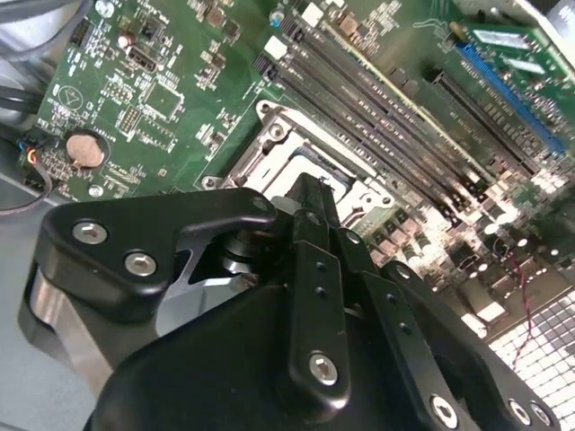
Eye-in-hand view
range to the spot at [535, 92]:
15.7cm.
the spot at [401, 59] camera depth:
18.4cm.
shallower of the spot at [558, 193] and the spot at [573, 123]:
The spot at [573, 123].
